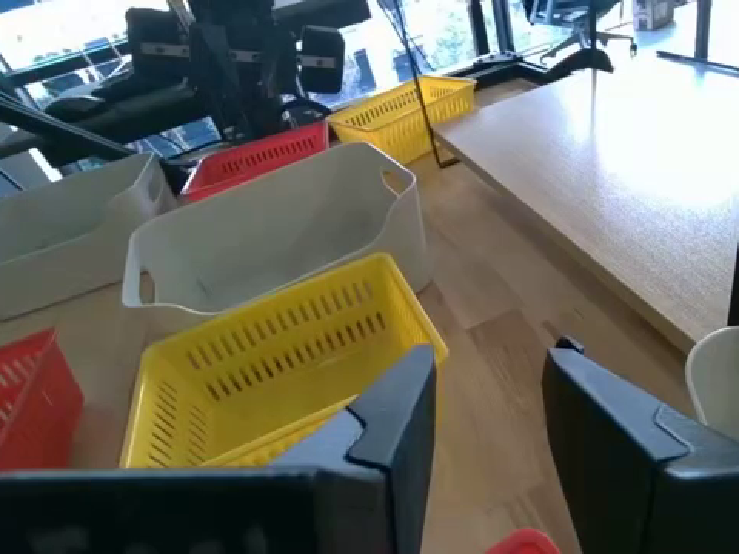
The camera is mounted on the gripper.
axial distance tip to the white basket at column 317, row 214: 317 mm
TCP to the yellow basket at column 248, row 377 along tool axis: 175 mm
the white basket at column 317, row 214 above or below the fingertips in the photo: Above
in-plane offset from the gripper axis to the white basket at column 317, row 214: 117 mm to the left and 41 mm down
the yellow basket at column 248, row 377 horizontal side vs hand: Left
